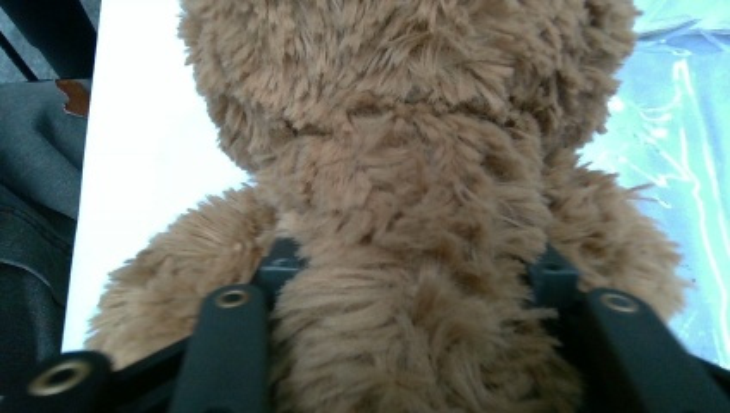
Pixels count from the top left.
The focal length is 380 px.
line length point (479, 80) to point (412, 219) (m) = 0.03
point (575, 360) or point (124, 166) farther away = point (124, 166)
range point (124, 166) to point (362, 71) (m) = 0.14
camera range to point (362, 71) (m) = 0.08
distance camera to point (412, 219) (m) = 0.08
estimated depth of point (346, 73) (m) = 0.08
